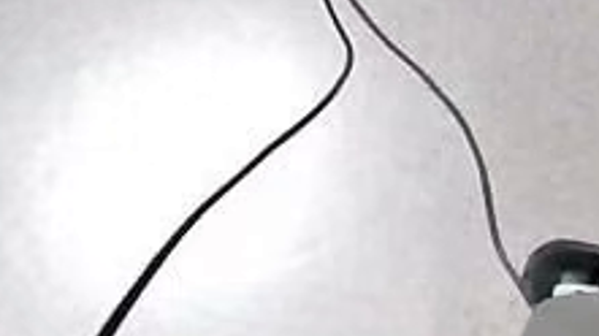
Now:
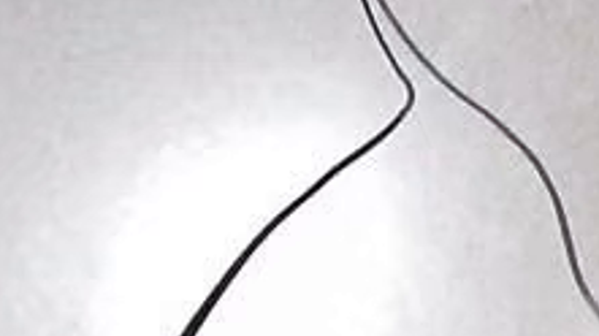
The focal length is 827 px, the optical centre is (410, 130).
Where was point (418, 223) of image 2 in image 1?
[335, 168]
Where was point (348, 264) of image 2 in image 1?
[262, 203]
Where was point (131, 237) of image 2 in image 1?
[43, 159]
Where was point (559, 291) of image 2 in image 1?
[468, 244]
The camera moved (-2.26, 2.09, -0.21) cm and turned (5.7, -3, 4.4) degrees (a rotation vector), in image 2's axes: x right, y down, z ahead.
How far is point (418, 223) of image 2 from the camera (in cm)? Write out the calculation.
Match in image 1: (335, 168)
Lens distortion: small
Corrected for the turn = (335, 168) rotated by (-5.7, 3, -4.4) degrees = (384, 255)
Disparity in x = 384 - 418 = -34 px
Pixels from centre = 384 - 410 = -26 px
Depth = (focal length × move right - pixels from centre × move ahead) / disparity = (827 × (-2.26) - (-26) × (-0.21)) / (-34) = (-1869.02 - 5.46) / (-34) = -1874.48 / (-34) = 55.1 cm
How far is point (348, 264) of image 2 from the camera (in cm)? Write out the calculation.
Match in image 1: (262, 203)
Lens distortion: small
Corrected for the turn = (262, 203) rotated by (-5.7, 3, -4.4) degrees = (314, 296)
Disparity in x = 314 - 348 = -34 px
Pixels from centre = 314 - 410 = -96 px
Depth = (focal length × move right - pixels from centre × move ahead) / disparity = (827 × (-2.26) - (-96) × (-0.21)) / (-34) = (-1869.02 - 20.16) / (-34) = -1889.18 / (-34) = 55.6 cm
